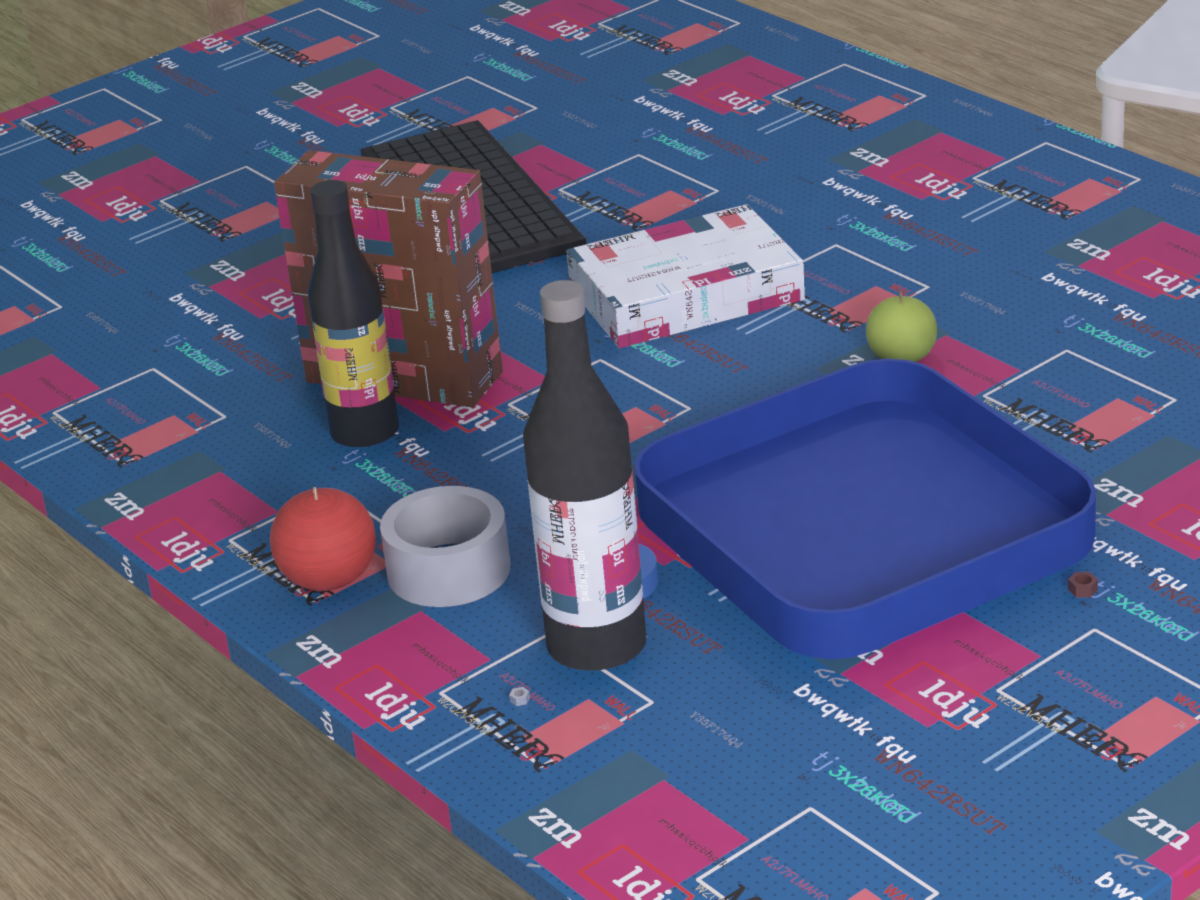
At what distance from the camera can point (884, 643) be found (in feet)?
6.509

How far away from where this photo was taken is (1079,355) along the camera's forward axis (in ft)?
7.593

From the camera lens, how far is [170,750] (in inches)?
122.20

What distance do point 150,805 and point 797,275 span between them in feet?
3.510

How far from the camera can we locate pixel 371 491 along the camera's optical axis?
222.0 centimetres

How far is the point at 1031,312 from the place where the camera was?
238.3 cm

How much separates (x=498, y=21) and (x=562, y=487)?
1.242 meters

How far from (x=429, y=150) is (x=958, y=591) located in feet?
3.085

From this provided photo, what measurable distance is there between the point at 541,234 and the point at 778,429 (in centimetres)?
41.9

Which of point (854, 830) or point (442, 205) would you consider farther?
point (442, 205)

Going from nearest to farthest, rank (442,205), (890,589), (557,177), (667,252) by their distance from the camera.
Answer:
(890,589), (442,205), (667,252), (557,177)

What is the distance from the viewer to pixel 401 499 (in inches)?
83.38

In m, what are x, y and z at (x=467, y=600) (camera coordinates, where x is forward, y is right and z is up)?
(2.073, -0.102, -0.116)

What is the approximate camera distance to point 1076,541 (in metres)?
2.045

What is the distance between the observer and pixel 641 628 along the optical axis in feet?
6.551

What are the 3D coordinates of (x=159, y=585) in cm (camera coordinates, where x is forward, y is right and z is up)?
(213.8, -35.1, -10.8)

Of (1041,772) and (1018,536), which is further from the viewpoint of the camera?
(1018,536)
